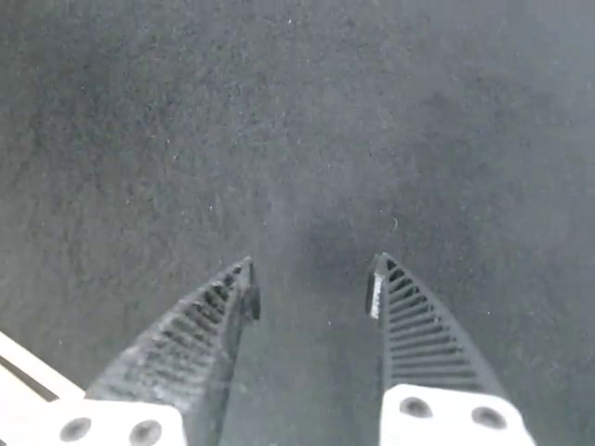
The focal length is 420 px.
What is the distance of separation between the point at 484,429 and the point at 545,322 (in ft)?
0.459

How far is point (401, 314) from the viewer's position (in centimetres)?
10.6

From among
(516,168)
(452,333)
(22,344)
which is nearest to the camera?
(452,333)

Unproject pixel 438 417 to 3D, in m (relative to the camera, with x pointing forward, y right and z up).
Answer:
(0.074, 0.025, -0.035)

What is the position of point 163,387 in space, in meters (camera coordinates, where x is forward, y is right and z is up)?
(0.084, -0.026, -0.034)

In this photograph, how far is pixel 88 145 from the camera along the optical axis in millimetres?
178

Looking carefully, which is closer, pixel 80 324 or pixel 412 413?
pixel 412 413

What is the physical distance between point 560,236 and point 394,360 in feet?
0.480

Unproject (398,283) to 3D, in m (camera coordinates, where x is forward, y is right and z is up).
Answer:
(0.118, 0.030, -0.019)

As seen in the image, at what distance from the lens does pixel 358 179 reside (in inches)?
7.47

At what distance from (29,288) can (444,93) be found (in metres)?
0.199

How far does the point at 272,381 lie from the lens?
0.171 meters

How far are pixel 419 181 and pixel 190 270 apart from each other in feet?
0.358

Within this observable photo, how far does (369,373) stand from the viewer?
176mm

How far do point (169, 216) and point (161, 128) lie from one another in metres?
0.039

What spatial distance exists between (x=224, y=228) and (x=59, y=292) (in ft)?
0.224

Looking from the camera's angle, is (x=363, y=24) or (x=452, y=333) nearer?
(x=452, y=333)

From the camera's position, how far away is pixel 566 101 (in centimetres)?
20.8

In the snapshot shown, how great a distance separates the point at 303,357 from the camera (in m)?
0.174

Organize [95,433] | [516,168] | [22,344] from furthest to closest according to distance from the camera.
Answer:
1. [516,168]
2. [22,344]
3. [95,433]

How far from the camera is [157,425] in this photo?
0.243 ft

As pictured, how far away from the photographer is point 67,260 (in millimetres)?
169

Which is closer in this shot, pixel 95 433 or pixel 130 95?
pixel 95 433
